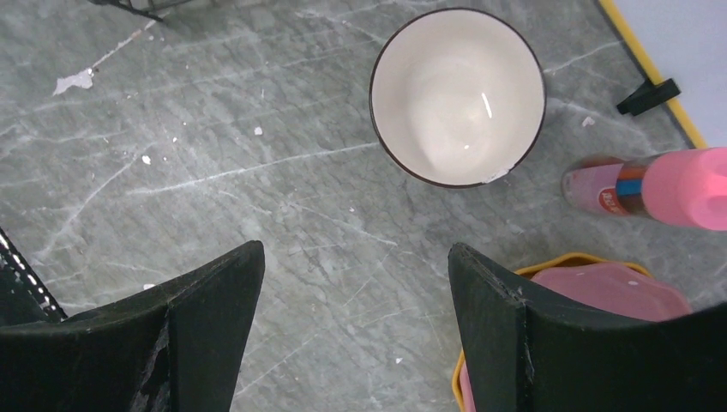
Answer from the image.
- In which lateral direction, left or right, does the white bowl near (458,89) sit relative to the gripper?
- Measured against the claw, the white bowl near (458,89) lies right.
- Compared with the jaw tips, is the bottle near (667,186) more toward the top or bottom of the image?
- The bottle near (667,186) is closer to the top edge than the jaw tips.
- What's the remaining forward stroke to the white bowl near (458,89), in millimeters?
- Projected onto the approach axis, the distance from the fingertips to the white bowl near (458,89) comes to 173 millimeters.
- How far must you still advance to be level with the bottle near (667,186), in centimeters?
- For the fingertips to be even with the bottle near (667,186), the arm must advance 5.0 centimeters.
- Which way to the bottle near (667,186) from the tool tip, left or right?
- Relative to the end effector, the bottle near (667,186) falls on the right.
